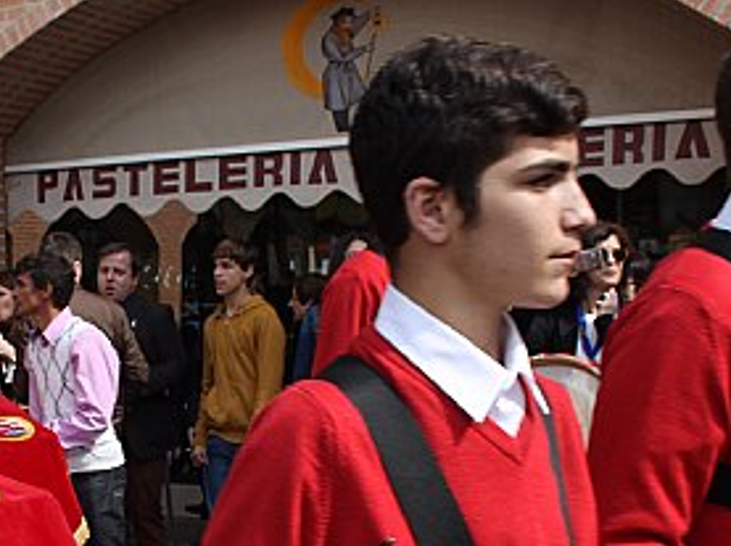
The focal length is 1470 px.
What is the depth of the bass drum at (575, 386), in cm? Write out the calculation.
Edges: (530, 358), (589, 441)
Physical size ≈ 31.6 cm
Apparent size = √((589 − 530)² + (441 − 358)²) = 102 px
Depth = focal length × physical size ÷ apparent size = 1470 × 31.6 ÷ 102 = 455.4 cm
